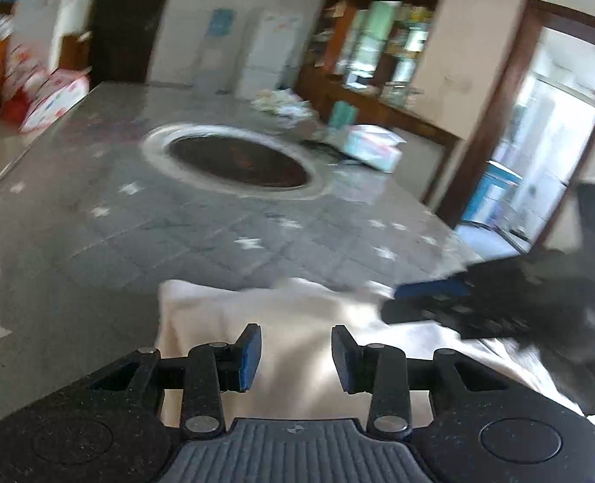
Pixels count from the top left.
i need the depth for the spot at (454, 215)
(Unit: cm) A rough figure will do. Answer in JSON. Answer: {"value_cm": 230}
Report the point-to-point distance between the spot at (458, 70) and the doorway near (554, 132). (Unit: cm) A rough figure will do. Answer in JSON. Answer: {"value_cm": 216}
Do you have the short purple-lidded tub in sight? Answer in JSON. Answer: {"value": false}
